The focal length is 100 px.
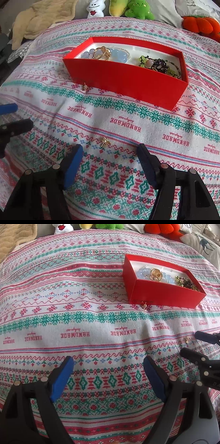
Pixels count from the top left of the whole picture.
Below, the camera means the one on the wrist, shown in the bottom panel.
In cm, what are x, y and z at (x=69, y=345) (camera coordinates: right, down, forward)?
(-5.4, 1.5, 13.3)

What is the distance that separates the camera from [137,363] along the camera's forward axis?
13.8 centimetres

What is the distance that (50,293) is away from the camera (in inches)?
6.25

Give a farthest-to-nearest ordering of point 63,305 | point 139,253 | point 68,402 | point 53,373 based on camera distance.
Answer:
1. point 139,253
2. point 63,305
3. point 68,402
4. point 53,373

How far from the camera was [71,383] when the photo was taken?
0.115m

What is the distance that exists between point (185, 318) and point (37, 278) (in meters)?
0.347

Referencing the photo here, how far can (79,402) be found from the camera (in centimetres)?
10.2

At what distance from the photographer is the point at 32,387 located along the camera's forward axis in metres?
0.059

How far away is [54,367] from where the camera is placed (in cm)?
12.3

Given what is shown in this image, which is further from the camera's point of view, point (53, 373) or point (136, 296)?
point (136, 296)

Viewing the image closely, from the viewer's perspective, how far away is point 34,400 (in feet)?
0.314

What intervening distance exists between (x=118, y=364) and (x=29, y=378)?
0.432ft

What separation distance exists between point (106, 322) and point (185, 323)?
0.160 meters

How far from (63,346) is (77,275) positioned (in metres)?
0.156

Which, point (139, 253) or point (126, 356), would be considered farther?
point (139, 253)

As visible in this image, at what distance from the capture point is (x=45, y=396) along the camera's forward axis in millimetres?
51

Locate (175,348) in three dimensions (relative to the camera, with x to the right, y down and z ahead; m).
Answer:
(0.111, 0.025, 0.150)

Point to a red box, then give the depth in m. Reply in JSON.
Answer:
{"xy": [166, 295], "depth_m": 0.158}
